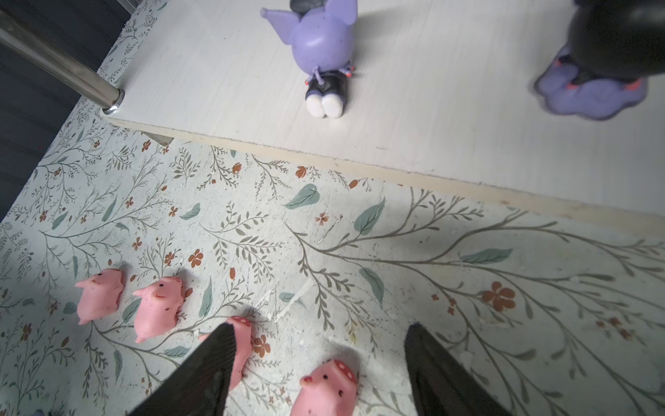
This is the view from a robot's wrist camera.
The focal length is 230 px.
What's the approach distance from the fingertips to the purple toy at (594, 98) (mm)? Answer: 33 mm
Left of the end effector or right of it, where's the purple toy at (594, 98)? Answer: right
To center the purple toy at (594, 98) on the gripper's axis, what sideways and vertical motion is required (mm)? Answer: right by 106 mm; up by 80 mm
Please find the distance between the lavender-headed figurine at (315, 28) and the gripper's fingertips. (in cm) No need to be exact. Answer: 14 cm
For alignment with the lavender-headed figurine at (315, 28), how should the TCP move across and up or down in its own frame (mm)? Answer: left by 1 mm; up by 108 mm
